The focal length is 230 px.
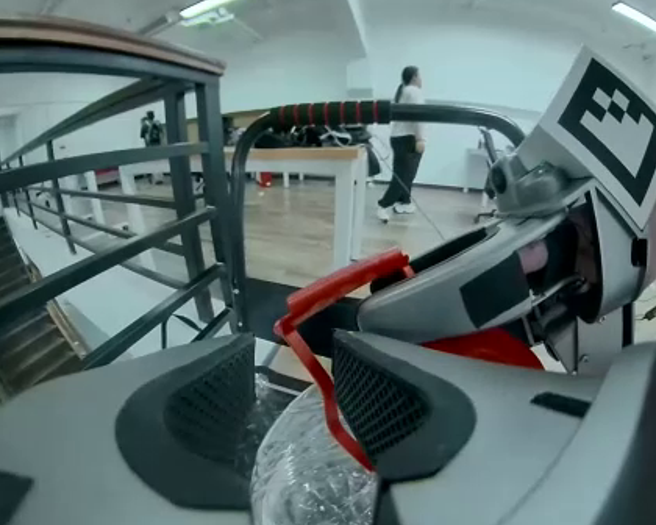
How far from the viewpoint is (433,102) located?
312.2cm

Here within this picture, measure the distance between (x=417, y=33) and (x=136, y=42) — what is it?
4.279 meters

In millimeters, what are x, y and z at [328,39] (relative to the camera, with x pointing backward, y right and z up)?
(-2910, 146, 3657)

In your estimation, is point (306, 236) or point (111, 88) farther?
point (111, 88)

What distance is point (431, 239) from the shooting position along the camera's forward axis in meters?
1.959

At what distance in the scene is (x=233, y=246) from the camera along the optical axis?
1.370ft

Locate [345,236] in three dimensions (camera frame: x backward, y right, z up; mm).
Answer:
(-773, 59, 83)

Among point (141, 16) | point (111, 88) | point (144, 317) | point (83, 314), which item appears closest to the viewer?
point (144, 317)

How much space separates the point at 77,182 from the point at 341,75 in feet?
13.655

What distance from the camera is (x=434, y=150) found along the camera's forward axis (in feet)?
11.588

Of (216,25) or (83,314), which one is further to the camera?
(216,25)

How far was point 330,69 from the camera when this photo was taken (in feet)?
10.449

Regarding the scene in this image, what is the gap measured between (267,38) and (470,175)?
4.348 metres

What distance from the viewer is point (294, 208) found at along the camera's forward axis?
8.687ft

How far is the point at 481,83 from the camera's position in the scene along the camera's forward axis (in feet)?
9.067

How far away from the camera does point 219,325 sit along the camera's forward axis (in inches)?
27.49

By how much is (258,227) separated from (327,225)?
642 mm

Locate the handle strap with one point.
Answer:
[330, 403]
